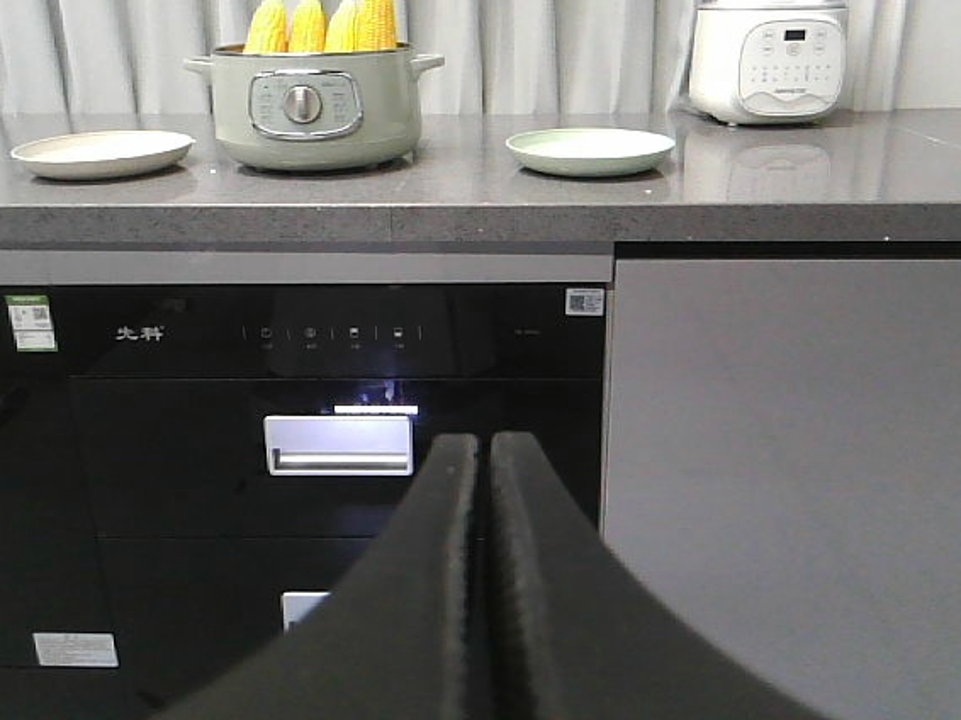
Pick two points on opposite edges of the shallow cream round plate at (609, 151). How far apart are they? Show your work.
Actual size ≈ 17.1 cm
Endpoints: (511, 151), (666, 151)
Size in the image = 666 - 511 = 155 px
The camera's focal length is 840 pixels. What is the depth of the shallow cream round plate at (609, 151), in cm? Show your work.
Distance = focal length × actual size / size in the image = 840 × 17.1 / 155 = 92.7 cm
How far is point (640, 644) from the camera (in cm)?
6.9
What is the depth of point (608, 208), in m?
0.831
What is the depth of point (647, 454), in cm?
94.2
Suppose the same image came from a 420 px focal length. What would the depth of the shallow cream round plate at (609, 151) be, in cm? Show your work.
Distance = focal length × actual size / size in the image = 420 × 17.1 / 155 = 46.3 cm
